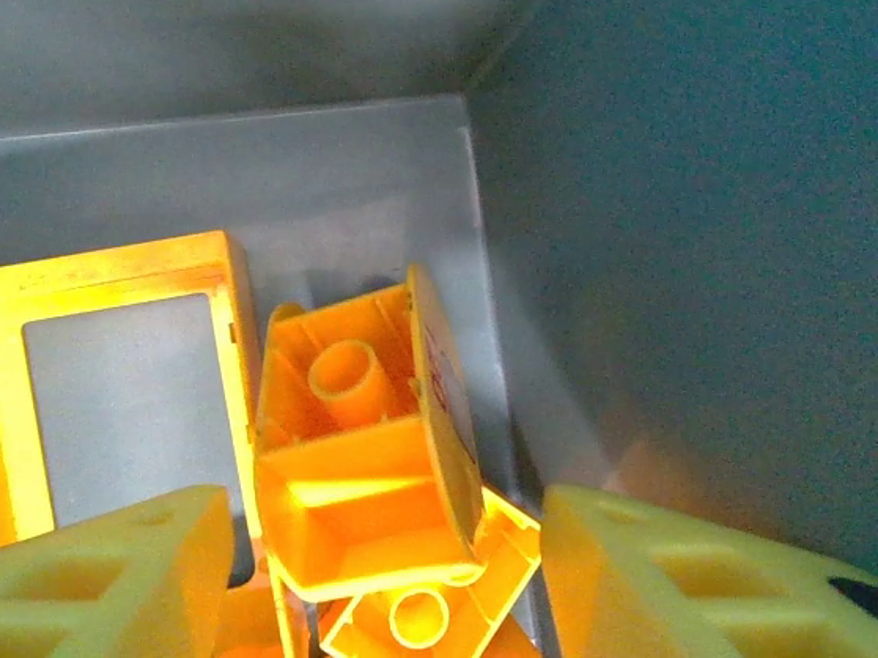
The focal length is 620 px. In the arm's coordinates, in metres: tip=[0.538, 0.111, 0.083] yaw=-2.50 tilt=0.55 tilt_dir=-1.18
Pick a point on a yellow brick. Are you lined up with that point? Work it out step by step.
Yellow brick: at (359, 454)
Going straight down, the gripper lands at: (376, 497)
Offset right in the image ≈ -0.003 m
Offset up in the image ≈ 0.007 m
Image right, in the arm's axes = (cos(yaw), sin(yaw)) = (cos(-2.50), sin(-2.50)) = (-0.801, -0.598)
Image up, in the arm's axes = (-sin(yaw), cos(yaw)) = (0.598, -0.801)
Move = offset right × image right + offset up × image up = -0.003 × (-0.801, -0.598) + 0.007 × (0.598, -0.801) = (0.007, -0.004) m
Goal = tip + move = (0.538, 0.111) + (0.007, -0.004) = (0.545, 0.107) m
Length of the move = √(0.007² + (-0.004)²) = 0.008 m
Lined up (within 0.02 m)? 0.008 < 0.02, so yes
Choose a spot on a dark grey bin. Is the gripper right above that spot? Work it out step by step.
Dark grey bin: at (217, 186)
Going straight down, the gripper lands at: (376, 497)
Offset right in the image ≈ -0.031 m
Offset up in the image ≈ 0.063 m
Image right, in the arm's axes = (cos(yaw), sin(yaw)) = (cos(-2.50), sin(-2.50)) = (-0.801, -0.598)
Image up, in the arm's axes = (-sin(yaw), cos(yaw)) = (0.598, -0.801)
Move = offset right × image right + offset up × image up = -0.031 × (-0.801, -0.598) + 0.063 × (0.598, -0.801) = (0.063, -0.032) m
Goal = tip + move = (0.538, 0.111) + (0.063, -0.032) = (0.601, 0.079) m
Length of the move = √(0.063² + (-0.032)²) = 0.071 m
Lined up (within 0.02 m)? 0.071 ≥ 0.02, so no
